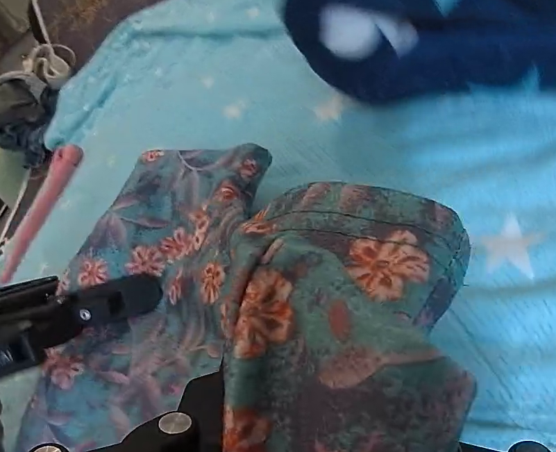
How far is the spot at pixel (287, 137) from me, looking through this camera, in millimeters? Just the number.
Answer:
262
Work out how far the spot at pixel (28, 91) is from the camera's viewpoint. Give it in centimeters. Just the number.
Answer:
115.0
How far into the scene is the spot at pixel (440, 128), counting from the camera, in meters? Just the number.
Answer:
0.196
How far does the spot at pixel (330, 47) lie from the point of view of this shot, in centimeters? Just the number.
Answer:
21.0
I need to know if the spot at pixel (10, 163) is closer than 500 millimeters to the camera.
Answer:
no
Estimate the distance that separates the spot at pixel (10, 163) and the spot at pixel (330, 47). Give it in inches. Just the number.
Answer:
53.8
